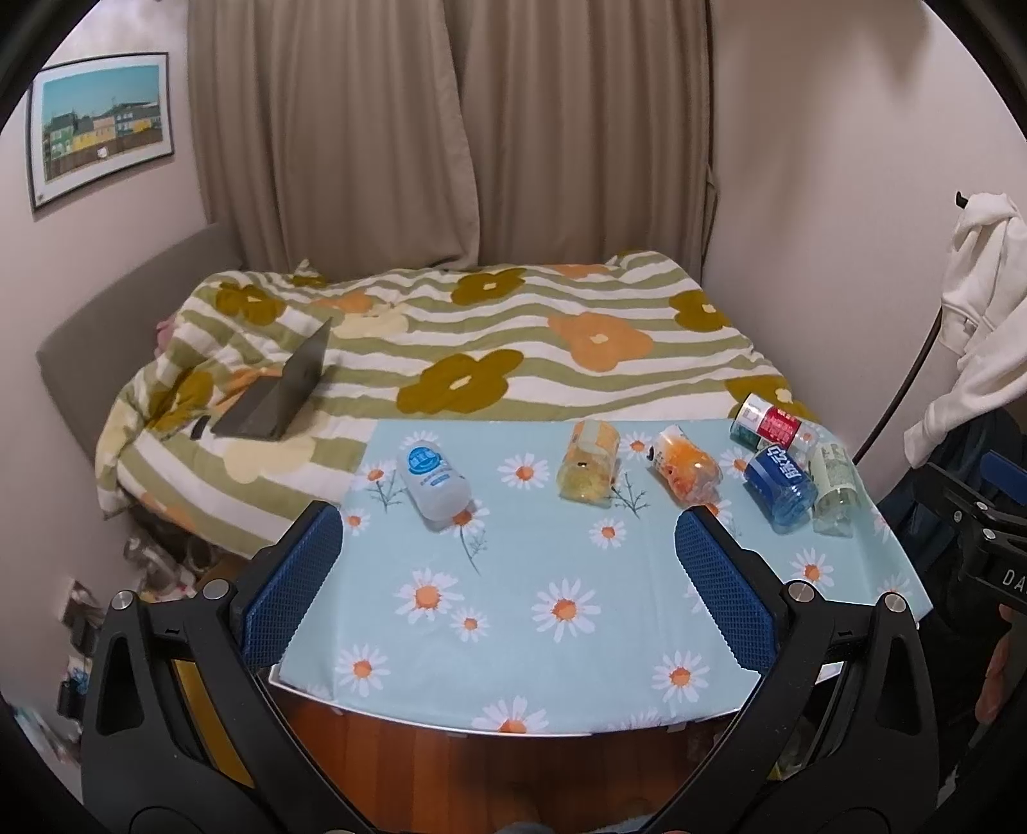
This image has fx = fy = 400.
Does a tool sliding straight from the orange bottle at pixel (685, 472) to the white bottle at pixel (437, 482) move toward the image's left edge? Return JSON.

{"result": "yes"}

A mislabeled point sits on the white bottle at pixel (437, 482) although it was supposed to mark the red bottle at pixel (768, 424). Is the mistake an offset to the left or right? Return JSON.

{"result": "left"}

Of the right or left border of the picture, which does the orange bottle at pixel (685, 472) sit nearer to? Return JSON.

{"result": "right"}

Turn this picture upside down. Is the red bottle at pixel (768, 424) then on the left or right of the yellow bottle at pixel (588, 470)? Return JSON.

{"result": "left"}

